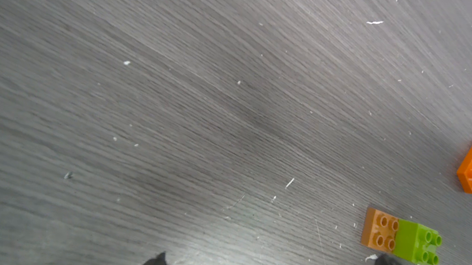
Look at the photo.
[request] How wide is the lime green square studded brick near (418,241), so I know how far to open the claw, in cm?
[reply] 3.7
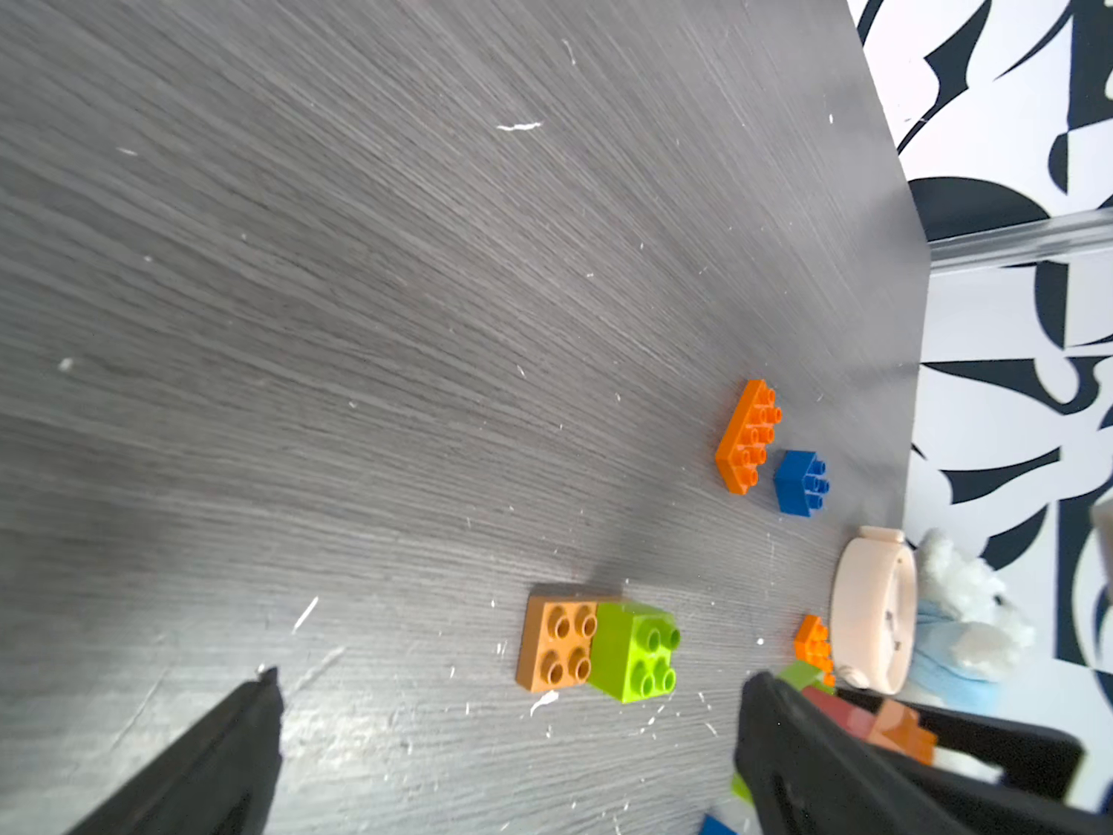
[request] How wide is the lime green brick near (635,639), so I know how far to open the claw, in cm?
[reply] 3.5
